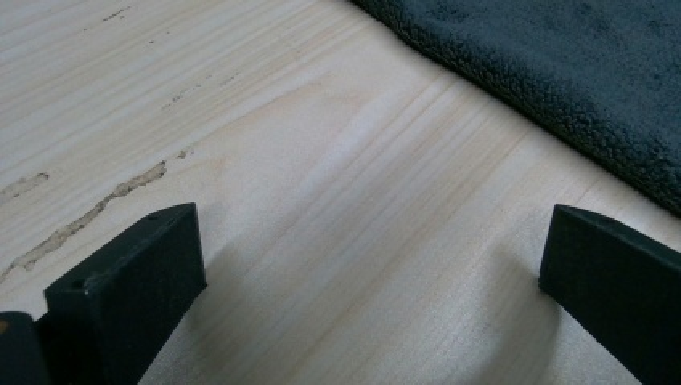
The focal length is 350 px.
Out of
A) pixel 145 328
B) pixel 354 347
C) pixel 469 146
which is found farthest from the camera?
pixel 469 146

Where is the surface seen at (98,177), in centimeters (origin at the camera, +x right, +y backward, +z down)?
(-7.8, -11.2, -0.5)

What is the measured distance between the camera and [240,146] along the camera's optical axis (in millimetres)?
117

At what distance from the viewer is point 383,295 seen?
0.313 feet

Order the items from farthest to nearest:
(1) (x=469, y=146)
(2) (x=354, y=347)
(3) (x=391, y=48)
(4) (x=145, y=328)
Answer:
(3) (x=391, y=48)
(1) (x=469, y=146)
(2) (x=354, y=347)
(4) (x=145, y=328)

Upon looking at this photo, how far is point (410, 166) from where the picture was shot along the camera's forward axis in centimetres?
11.4

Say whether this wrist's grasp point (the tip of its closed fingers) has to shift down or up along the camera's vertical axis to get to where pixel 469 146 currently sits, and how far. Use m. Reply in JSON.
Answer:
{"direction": "up", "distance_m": 0.023}

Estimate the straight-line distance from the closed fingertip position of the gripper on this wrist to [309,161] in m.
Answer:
0.027

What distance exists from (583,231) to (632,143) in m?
0.057

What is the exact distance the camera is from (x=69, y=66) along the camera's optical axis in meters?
0.134

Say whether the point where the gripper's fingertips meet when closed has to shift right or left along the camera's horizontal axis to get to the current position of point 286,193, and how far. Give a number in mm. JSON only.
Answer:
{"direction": "left", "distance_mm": 26}

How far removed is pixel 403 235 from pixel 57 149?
118mm

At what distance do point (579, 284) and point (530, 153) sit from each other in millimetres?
54

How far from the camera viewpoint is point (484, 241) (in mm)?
102

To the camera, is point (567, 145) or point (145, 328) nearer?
point (145, 328)

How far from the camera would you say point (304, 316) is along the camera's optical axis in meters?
0.093

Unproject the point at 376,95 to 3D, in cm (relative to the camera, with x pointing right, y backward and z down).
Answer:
(1.3, -12.7, -3.5)

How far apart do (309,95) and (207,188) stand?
4.9 centimetres

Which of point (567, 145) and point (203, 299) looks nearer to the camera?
point (203, 299)

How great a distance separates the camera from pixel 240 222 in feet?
0.344

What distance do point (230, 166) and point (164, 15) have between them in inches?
3.33

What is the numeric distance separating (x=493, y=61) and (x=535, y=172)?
42 millimetres

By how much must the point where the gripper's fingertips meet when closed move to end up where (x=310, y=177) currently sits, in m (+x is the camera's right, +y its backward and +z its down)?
(-0.019, 0.002, -0.012)

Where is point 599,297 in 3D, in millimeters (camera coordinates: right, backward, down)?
(53, -71, 21)

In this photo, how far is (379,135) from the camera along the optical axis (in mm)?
119

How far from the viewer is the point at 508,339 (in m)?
0.090

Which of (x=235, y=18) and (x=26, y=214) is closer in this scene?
(x=26, y=214)
